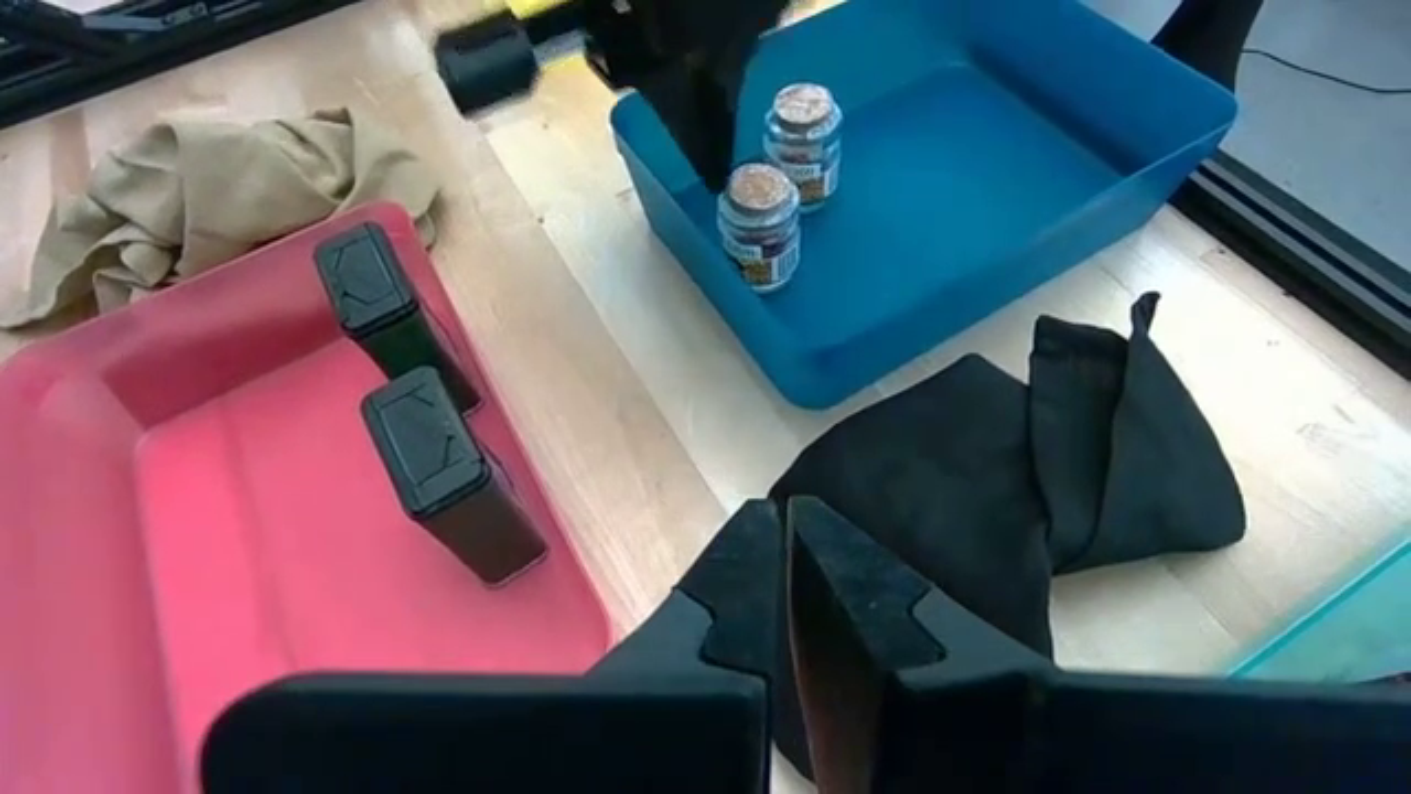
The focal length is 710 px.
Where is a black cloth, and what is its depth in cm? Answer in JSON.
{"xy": [1017, 484], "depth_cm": 25.9}
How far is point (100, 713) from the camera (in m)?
0.257
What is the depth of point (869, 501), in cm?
26.3
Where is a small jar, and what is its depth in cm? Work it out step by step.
Pixel: (757, 210)
Endpoints: (719, 228), (799, 228)
Size in the image = 799 - 719 = 80 px
Actual size ~ 3.8 cm
Distance from the camera = focal length * actual size / size in the image = 710 * 3.8 / 80 = 33.7 cm
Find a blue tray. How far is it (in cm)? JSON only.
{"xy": [1030, 124], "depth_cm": 42.4}
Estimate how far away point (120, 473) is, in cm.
33.5
